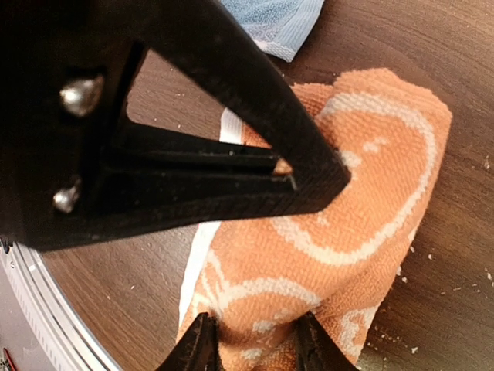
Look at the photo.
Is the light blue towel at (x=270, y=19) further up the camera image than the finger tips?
yes
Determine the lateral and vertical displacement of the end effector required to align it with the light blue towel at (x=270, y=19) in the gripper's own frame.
1.0 cm to the right, then 12.2 cm up
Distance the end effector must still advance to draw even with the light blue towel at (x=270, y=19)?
9.8 cm
